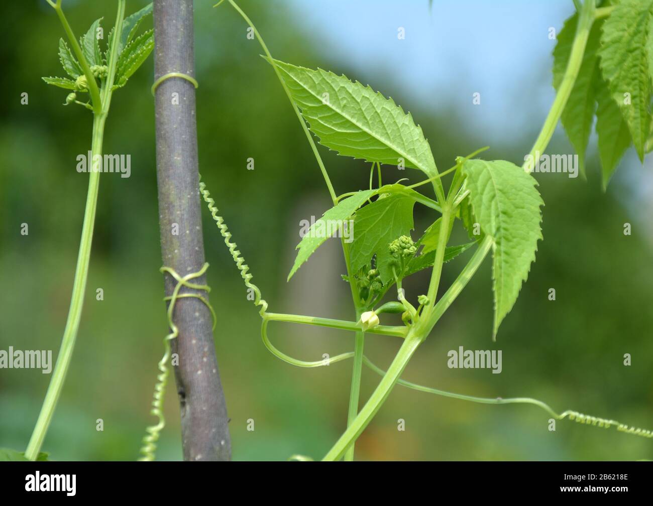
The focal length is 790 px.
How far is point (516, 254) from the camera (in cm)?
28.4
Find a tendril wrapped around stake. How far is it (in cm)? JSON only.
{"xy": [164, 361], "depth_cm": 28.2}
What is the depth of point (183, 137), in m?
0.305
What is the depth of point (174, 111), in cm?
30.6
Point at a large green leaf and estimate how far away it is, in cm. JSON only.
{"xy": [505, 225], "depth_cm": 28.9}
